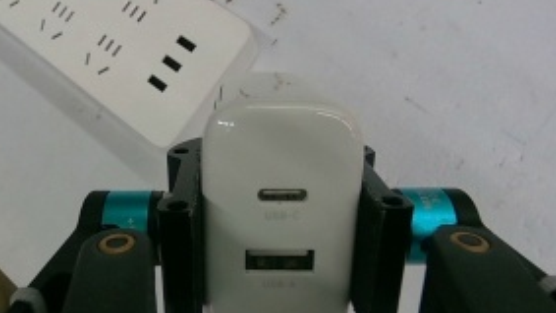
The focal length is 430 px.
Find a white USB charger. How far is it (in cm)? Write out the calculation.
Location: (281, 221)
Opposite edges: (205, 209), (356, 209)
Size in pixels = 356 − 205 = 151 px
Real size ≈ 3.0 cm
Depth = focal length × real size ÷ size in pixels = 430 × 3.0 ÷ 151 = 8.5 cm
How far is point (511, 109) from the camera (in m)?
0.227
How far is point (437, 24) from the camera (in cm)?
24.3
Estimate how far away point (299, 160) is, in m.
0.082
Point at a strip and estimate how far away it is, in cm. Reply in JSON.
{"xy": [101, 20], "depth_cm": 26.0}
